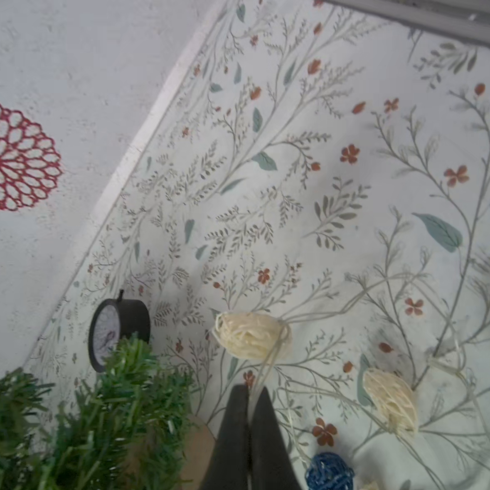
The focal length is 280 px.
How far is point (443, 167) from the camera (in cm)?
19.5
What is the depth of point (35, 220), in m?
0.506
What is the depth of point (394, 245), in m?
0.204
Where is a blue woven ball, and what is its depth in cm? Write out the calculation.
Location: (329, 475)
Opposite edges: (305, 475), (354, 475)
Span in the image = 354 − 305 = 49 px
Physical span ≈ 3.3 cm
Depth = focal length × physical span ÷ span in the image = 280 × 3.3 ÷ 49 = 18.9 cm
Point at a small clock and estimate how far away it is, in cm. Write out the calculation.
Location: (121, 317)
Opposite edges: (88, 346), (146, 307)
Span in the image = √((146 − 88)² + (346 − 307)²) = 70 px
Physical span ≈ 9.5 cm
Depth = focal length × physical span ÷ span in the image = 280 × 9.5 ÷ 70 = 38.0 cm
